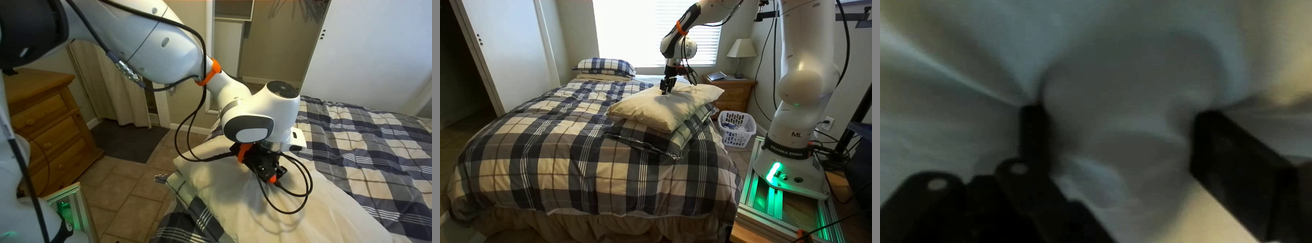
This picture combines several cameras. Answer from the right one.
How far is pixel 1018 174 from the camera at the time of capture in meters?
0.122

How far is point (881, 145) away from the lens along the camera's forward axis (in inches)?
5.71

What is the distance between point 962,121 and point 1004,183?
1.39 inches

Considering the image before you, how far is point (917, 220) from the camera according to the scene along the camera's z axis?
0.340ft

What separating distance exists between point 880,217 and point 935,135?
1.77 inches

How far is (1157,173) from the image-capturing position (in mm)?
160

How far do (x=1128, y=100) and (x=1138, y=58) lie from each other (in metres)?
0.012

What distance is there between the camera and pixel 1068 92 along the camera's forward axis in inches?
5.85

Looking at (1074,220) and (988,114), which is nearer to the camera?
(1074,220)

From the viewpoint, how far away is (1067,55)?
0.145 m

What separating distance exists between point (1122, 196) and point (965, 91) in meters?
0.055

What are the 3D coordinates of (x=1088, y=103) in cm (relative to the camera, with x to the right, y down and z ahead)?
(-0.2, -0.5, 15.0)

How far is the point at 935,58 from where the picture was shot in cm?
13.9

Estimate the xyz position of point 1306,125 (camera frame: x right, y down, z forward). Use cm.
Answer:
(5.9, 0.1, 16.0)

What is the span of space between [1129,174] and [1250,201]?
34mm

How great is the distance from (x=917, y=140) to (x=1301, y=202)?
97 mm

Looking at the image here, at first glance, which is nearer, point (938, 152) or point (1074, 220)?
point (1074, 220)

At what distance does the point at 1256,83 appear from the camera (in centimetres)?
15.6

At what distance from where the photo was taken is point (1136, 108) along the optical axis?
152mm

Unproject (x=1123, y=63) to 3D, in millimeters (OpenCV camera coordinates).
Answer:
(8, -16, 149)
